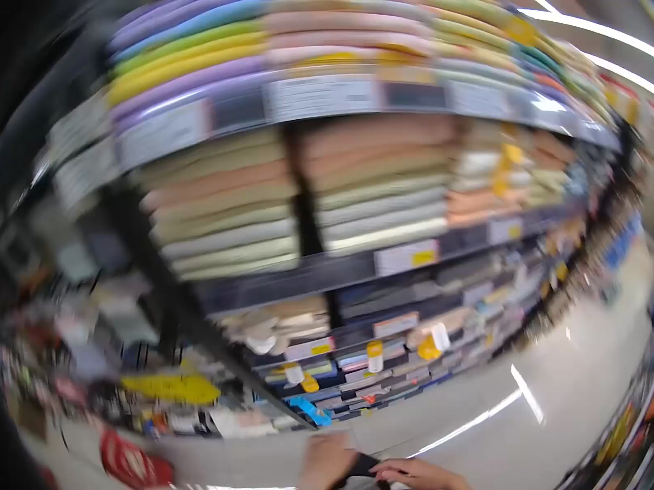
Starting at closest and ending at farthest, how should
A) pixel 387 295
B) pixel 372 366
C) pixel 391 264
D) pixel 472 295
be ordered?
1. pixel 391 264
2. pixel 387 295
3. pixel 472 295
4. pixel 372 366

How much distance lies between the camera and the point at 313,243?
0.329 meters

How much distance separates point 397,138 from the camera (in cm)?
26.8

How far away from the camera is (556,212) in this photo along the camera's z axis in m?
0.445

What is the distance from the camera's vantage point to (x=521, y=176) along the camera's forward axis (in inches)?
12.76

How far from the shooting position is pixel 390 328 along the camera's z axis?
48.8 centimetres

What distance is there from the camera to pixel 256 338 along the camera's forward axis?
1.363 feet

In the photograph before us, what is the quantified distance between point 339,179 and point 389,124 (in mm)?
87

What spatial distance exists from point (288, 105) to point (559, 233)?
79.3 centimetres

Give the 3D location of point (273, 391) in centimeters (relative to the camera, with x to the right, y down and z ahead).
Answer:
(-15.1, 38.3, 57.6)

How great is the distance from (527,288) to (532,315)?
0.417 metres

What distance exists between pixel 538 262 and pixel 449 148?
0.580m

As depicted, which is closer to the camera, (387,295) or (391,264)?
(391,264)

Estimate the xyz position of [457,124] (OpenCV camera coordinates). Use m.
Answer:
(0.163, -0.158, 0.265)

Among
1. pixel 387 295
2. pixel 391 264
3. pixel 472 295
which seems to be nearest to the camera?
pixel 391 264

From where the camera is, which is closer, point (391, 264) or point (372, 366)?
point (391, 264)

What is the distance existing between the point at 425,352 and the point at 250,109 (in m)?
0.680

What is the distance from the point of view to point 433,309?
0.494 metres

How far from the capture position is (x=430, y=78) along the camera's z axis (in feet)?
0.659

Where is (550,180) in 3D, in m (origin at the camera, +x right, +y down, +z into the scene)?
(0.466, -0.142, 0.360)

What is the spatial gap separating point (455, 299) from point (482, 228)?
208 mm

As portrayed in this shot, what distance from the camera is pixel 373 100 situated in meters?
0.198
